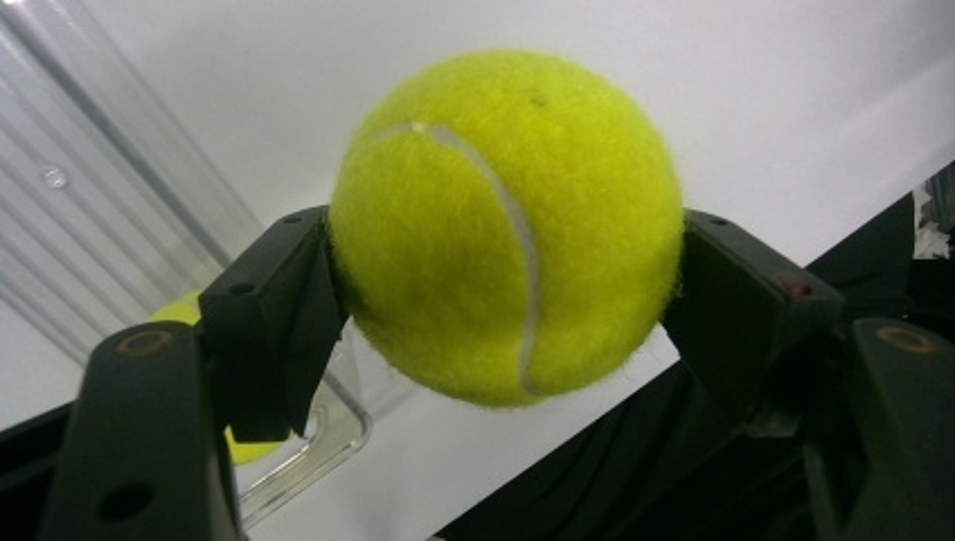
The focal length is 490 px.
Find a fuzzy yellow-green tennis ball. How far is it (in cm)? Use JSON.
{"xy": [505, 215], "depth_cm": 7.9}
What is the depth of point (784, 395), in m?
0.08
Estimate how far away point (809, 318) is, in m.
0.07
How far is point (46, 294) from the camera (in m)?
0.19
